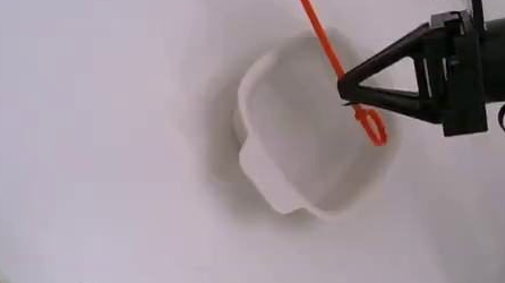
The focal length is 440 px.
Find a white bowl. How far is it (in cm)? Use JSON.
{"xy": [311, 160], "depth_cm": 40.4}
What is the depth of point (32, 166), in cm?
24.8
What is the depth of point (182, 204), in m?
0.30
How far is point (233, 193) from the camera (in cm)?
33.7
